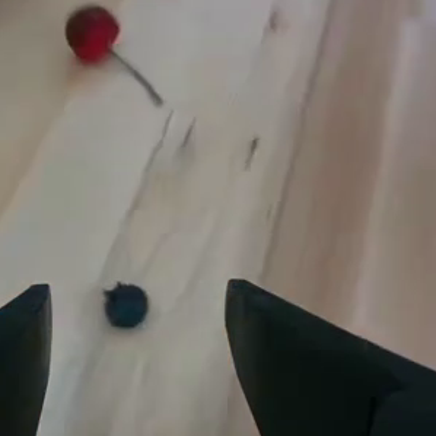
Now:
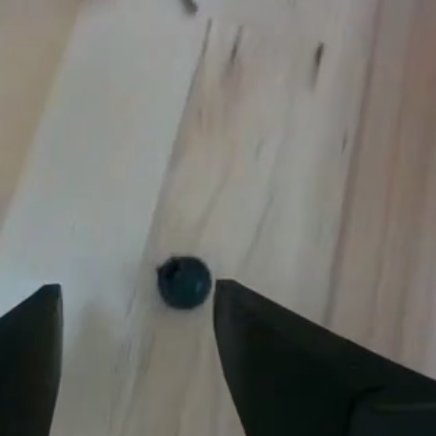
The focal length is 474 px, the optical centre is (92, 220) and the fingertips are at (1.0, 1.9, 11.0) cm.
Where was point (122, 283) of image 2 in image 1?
[76, 303]
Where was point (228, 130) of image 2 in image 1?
[176, 194]
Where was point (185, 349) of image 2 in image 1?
[124, 362]
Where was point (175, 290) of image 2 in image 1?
[118, 311]
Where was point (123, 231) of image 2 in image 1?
[82, 262]
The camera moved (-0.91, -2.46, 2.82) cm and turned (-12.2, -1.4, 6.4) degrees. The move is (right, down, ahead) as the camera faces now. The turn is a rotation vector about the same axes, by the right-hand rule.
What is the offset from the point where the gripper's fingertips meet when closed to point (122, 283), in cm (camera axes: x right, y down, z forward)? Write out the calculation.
Same point in image 1: (76, 303)
Lens distortion: small
Without the rotation = (76, 303) rotated by (12.2, 1.4, -6.4) degrees = (91, 202)
Shift in y = 202 - 283 = -81 px
Pixels from centre = 202 - 220 = -18 px
Depth = (focal length * move down - pixels from centre * move ahead) / shift = (474 * (-2.46) - (-18) * 2.82) / (-81) = (-1166.04 - (-50.76)) / (-81) = -1115.28 / (-81) = 13.8 cm
Right of the camera = (x - centre x) * depth / focal length = (122 - 92) * 13.8 / 474 = 0.9 cm
Down from the camera = (y - centre y) * depth / focal length = (283 - 220) * 13.8 / 474 = 1.8 cm
From the fingertips = (right, down, depth) - fingertips = (0.9, 1.8, 13.8) - (1.0, 1.9, 11.0) = (-0.1, -0.1, 2.8) cm
If I closed now, would that point be between the fingertips? no
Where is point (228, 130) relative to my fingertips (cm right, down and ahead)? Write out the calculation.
Same point in image 1: (176, 194)
Lens distortion: small
Without the rotation = (176, 194) rotated by (12.2, 1.4, -6.4) degrees = (182, 79)
Shift in y = 79 - 130 = -51 px
Pixels from centre = 79 - 220 = -141 px
Depth = (focal length * move down - pixels from centre * move ahead) / shift = (474 * (-2.46) - (-141) * 2.82) / (-51) = (-1166.04 - (-397.62)) / (-51) = -768.42 / (-51) = 15.1 cm
Right of the camera = (x - centre x) * depth / focal length = (228 - 92) * 15.1 / 474 = 4.3 cm
Down from the camera = (y - centre y) * depth / focal length = (130 - 220) * 15.1 / 474 = -2.9 cm
From the fingertips = (right, down, depth) - fingertips = (4.3, -2.9, 15.1) - (1.0, 1.9, 11.0) = (3.3, -4.8, 4.1) cm
If I closed now, would that point be between the fingertips? no
